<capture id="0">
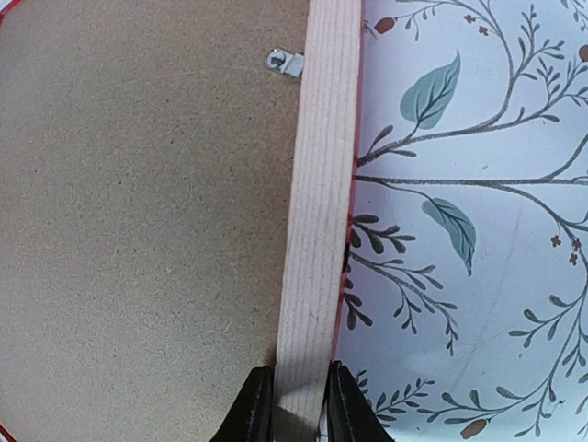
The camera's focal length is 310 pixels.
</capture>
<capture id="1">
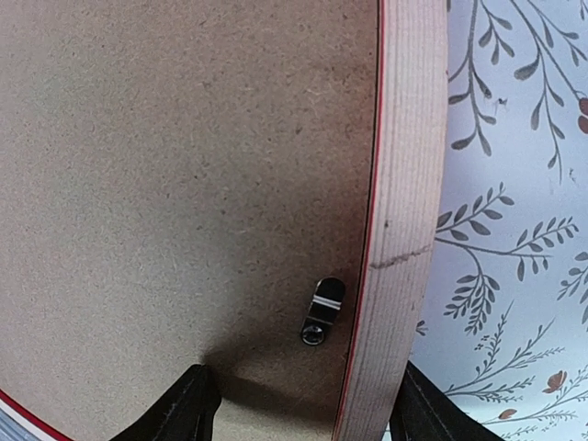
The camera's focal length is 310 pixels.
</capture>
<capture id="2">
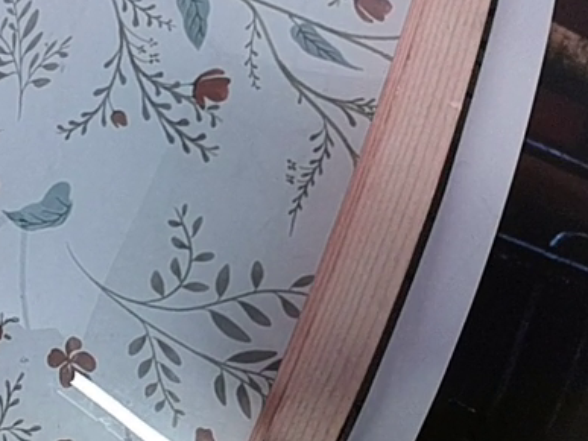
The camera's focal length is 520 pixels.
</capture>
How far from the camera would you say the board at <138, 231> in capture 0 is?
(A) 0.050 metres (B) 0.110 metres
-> B
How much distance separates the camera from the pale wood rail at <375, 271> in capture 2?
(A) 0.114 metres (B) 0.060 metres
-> A
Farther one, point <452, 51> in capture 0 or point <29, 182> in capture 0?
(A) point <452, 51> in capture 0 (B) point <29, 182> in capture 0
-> B
